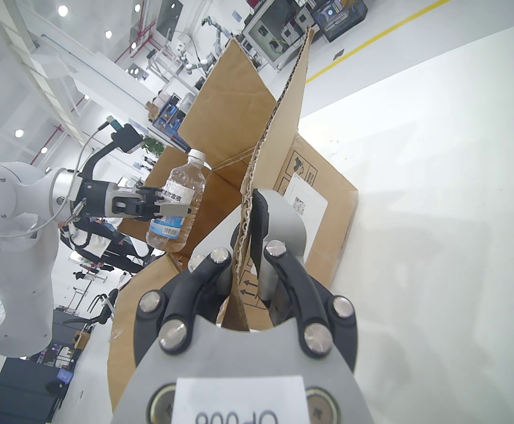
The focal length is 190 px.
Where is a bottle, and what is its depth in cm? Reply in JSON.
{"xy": [168, 233], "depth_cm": 31.3}
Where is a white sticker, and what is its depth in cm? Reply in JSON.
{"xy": [266, 399], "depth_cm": 4.5}
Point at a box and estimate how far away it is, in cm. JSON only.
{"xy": [247, 115], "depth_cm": 27.7}
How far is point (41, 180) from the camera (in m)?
0.242
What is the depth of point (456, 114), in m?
0.248
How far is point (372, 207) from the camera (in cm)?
29.2
